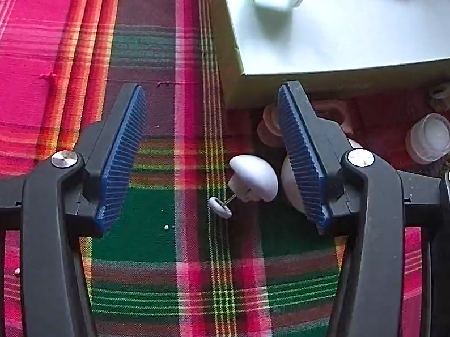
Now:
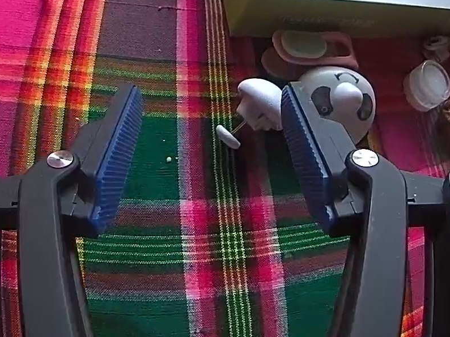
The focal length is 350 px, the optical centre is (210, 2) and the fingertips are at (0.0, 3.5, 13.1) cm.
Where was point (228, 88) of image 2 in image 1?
[224, 160]
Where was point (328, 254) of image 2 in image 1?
[316, 307]
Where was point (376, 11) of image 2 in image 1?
[373, 73]
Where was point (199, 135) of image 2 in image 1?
[195, 205]
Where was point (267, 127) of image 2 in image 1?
[256, 198]
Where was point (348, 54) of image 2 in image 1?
[341, 123]
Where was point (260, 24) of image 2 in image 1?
[254, 97]
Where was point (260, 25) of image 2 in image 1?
[254, 99]
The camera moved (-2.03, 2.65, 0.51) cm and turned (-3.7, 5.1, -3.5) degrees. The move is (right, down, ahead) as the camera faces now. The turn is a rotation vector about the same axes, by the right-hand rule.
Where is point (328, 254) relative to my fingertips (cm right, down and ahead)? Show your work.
In image 1: (316, 307)
Lens distortion: noticeable, but triangulation still works here
Corrected for the turn = (316, 307) rotated by (3.7, -5.1, 3.5) degrees = (262, 268)
Shift in x = 262 - 328 = -66 px
Pixels from centre = 262 - 210 = 52 px
Depth = (focal length * move right - pixels from centre * move ahead) / shift = (350 * (-2.03) - 52 * 0.51) / (-66) = (-710.5 - 26.52) / (-66) = -737.02 / (-66) = 11.2 cm
Right of the camera ≈ 5.0 cm
Down from the camera ≈ 10.5 cm
Offset = (right, down, depth) - fingertips = (5.0, 10.5, 11.2) - (0.0, 3.5, 13.1) = (5.0, 7.0, -1.9) cm
Between the fingers? no
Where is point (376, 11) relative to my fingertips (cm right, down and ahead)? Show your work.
In image 1: (373, 73)
Lens distortion: noticeable, but triangulation still works here
Corrected for the turn = (373, 73) rotated by (3.7, -5.1, 3.5) degrees = (331, 56)
Shift in x = 331 - 376 = -45 px
Pixels from centre = 331 - 210 = 121 px
Depth = (focal length * move right - pixels from centre * move ahead) / shift = (350 * (-2.03) - 121 * 0.51) / (-45) = (-710.5 - 61.71) / (-45) = -772.21 / (-45) = 17.2 cm
Right of the camera ≈ 8.9 cm
Down from the camera ≈ 0.5 cm
Offset = (right, down, depth) - fingertips = (8.9, 0.5, 17.2) - (0.0, 3.5, 13.1) = (8.9, -3.0, 4.1) cm
Between the fingers? no
